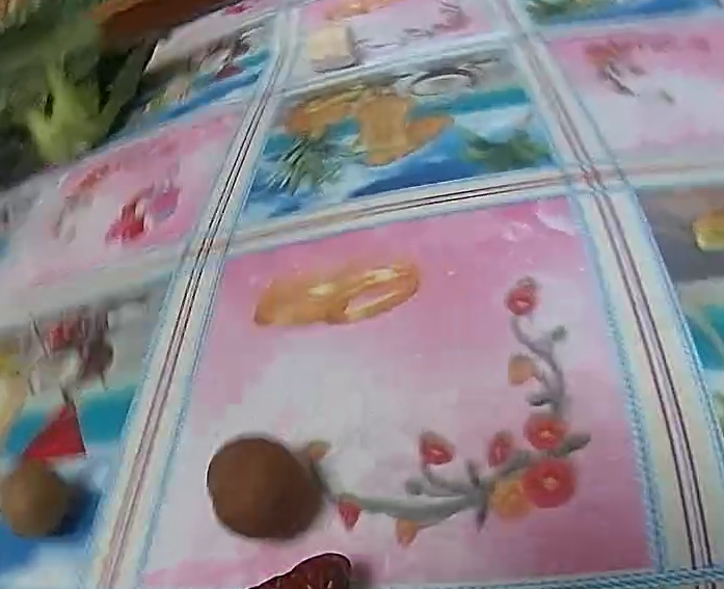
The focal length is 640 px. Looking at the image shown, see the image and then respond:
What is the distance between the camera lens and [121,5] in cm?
112.9

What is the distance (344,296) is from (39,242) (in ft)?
0.684

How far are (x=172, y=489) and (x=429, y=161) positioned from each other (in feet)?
0.510

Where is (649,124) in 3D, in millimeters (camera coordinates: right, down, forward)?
(113, -72, 230)

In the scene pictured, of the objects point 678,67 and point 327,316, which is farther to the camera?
point 678,67

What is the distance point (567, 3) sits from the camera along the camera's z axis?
346 millimetres

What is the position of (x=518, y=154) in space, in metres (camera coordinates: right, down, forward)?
(0.059, -0.055, 0.234)

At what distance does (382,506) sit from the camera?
0.142 meters

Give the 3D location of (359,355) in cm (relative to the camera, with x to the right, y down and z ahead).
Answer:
(-0.1, 1.7, 18.0)

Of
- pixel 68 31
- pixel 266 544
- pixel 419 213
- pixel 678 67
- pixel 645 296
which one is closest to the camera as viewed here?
pixel 266 544

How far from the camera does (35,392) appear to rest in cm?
21.8

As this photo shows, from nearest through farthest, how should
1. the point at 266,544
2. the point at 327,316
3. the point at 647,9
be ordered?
the point at 266,544, the point at 327,316, the point at 647,9

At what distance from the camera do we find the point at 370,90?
1.041 ft

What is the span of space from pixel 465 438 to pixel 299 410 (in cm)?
4.7

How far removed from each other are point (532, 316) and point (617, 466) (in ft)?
0.172

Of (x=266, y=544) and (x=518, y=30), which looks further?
(x=518, y=30)

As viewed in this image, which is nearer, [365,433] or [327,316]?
[365,433]

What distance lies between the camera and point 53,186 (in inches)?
14.89

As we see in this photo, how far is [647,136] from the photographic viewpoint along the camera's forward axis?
22.4 cm

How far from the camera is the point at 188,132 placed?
35.3 centimetres

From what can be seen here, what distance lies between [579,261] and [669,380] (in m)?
0.050

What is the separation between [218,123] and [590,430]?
0.904 ft

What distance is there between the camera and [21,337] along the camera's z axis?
250 mm
